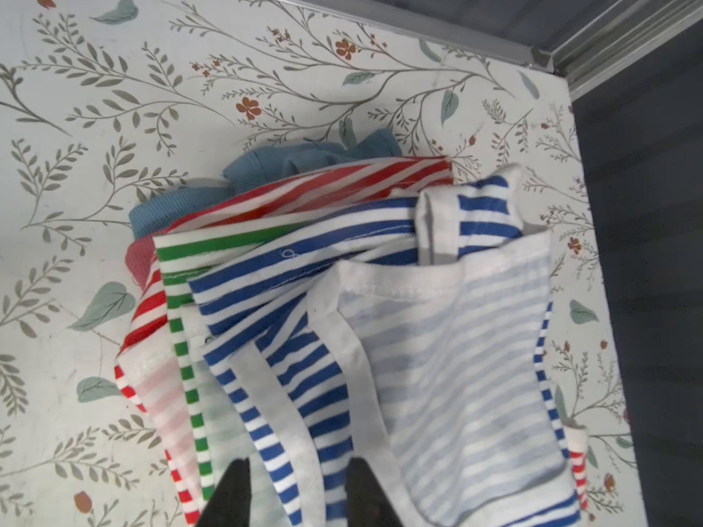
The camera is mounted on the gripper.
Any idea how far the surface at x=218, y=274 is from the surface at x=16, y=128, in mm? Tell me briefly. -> About 149 mm.
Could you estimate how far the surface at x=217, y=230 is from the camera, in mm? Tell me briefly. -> Estimated at 141 mm.
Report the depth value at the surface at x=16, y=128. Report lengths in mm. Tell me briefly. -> Roughly 168 mm from the viewpoint.
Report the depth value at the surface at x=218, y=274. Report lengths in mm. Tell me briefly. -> Roughly 129 mm from the viewpoint.
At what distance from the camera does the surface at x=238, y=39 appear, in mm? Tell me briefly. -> That's 235 mm.
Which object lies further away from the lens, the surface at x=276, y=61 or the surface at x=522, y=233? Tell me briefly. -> The surface at x=276, y=61 is the farther one.
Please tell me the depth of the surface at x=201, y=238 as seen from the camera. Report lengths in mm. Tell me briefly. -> About 137 mm from the camera.
